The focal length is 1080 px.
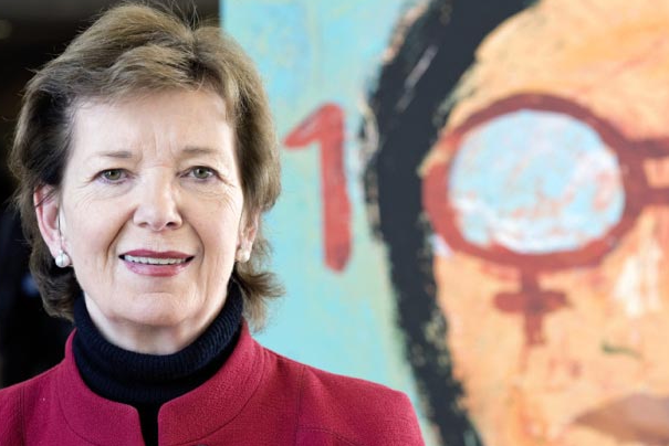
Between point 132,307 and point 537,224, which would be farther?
point 537,224

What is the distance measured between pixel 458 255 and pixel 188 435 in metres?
2.08

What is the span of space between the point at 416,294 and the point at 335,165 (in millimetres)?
491

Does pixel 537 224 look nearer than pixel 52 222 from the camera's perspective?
No

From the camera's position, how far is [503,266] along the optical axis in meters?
3.50

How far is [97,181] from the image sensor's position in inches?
61.7

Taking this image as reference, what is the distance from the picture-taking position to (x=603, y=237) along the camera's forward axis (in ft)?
11.6

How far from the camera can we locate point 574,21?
11.5ft

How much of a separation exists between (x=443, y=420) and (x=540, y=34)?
1.29 meters

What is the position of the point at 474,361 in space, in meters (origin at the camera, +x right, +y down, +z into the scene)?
(0.46, 0.45, 3.50)

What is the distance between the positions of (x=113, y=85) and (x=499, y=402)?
228 cm

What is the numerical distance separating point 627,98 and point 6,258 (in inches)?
99.8

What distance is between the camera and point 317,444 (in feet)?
5.10

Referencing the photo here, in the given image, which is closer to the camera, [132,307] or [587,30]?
[132,307]

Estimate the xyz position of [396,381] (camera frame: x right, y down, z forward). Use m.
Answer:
(0.20, 0.51, 3.48)

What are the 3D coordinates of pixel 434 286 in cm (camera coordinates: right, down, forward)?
(32, 21, 349)

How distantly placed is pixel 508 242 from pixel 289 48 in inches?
37.0

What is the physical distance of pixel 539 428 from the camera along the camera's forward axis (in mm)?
3518

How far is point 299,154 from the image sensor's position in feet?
11.3

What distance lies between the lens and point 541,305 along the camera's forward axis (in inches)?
138

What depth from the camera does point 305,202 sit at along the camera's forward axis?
136 inches
